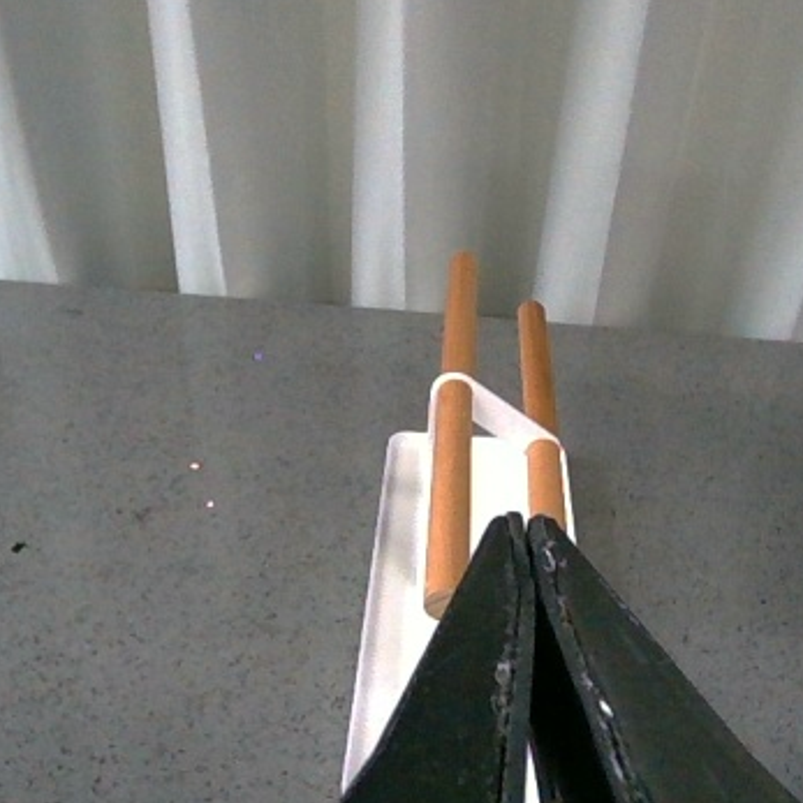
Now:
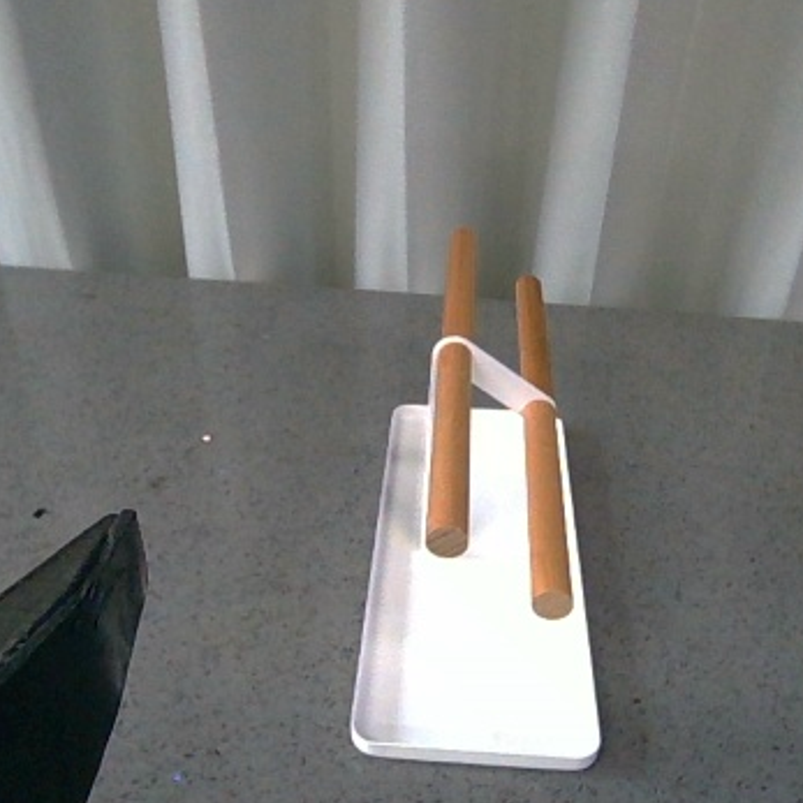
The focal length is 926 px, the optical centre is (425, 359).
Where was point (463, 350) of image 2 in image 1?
[464, 387]
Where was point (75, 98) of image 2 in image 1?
[62, 107]
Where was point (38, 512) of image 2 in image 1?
[17, 546]
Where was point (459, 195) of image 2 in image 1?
[459, 211]
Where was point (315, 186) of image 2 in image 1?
[311, 199]
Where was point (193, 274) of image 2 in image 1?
[183, 289]
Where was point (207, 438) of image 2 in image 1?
[195, 466]
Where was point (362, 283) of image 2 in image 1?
[358, 300]
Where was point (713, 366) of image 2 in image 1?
[720, 391]
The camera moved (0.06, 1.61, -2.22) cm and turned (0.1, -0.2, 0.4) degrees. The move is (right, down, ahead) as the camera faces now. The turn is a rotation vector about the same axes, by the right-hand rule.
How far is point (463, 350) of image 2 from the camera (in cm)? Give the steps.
Match in image 1: (464, 387)
Lens distortion: small
Without the rotation = (464, 387) rotated by (-0.1, 0.2, -0.4) degrees = (467, 388)
Shift in y = 388 - 350 = 38 px
Pixels from centre = 388 - 359 = 29 px
Depth = (focal length · move down - pixels from centre · move ahead) / shift = (926 · 1.61 - 29 · (-2.22)) / 38 = (1490.86 - (-64.38)) / 38 = 1555.24 / 38 = 40.9 cm
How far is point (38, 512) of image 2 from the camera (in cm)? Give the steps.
Match in image 1: (17, 546)
Lens distortion: small
Without the rotation = (17, 546) rotated by (-0.1, 0.2, -0.4) degrees = (22, 550)
Shift in y = 550 - 512 = 38 px
Pixels from centre = 550 - 359 = 191 px
Depth = (focal length · move down - pixels from centre · move ahead) / shift = (926 · 1.61 - 191 · (-2.22)) / 38 = (1490.86 - (-424.02)) / 38 = 1914.88 / 38 = 50.4 cm
